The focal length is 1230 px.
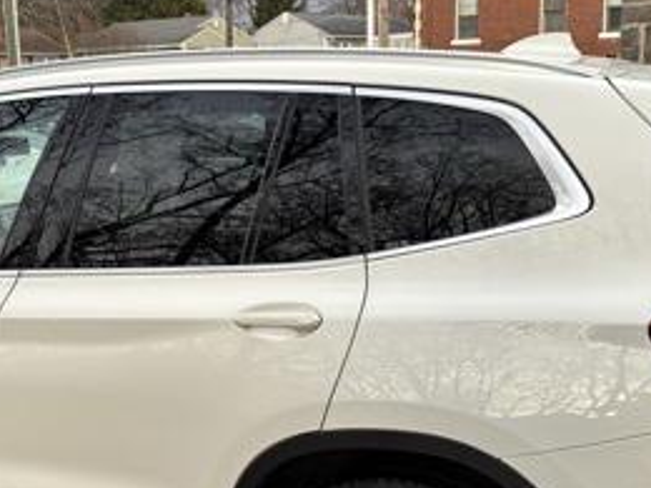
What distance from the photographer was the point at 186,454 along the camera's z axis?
10.1 feet

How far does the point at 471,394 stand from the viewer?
277 centimetres

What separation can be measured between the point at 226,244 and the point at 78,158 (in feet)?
1.82

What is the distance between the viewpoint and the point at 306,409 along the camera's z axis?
9.57ft

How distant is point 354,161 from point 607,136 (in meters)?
0.61

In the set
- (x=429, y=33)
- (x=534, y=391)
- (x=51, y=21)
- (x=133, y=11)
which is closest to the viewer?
(x=534, y=391)

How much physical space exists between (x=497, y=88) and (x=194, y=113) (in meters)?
0.82

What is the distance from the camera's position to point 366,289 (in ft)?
9.58

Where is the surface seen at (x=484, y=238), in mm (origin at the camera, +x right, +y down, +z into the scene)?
(364, -9, 2880)

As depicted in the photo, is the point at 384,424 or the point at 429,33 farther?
the point at 429,33

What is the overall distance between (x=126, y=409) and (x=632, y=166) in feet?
4.51

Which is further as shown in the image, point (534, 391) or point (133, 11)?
point (133, 11)

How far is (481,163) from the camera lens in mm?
2961

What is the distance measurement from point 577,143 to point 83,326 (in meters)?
1.32

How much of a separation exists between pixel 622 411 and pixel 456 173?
0.69 meters

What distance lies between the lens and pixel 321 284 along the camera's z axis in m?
2.97

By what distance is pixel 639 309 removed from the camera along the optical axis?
8.81 ft

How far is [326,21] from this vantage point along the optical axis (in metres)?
75.4

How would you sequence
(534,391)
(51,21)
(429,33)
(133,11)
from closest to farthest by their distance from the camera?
(534,391) < (429,33) < (51,21) < (133,11)

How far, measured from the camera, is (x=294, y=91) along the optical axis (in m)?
3.20

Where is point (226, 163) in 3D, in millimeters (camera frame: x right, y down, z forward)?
(-259, -207, 3218)

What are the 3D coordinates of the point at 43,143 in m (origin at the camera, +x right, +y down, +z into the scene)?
(-0.80, -0.28, 3.47)

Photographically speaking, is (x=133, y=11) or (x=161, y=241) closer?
(x=161, y=241)
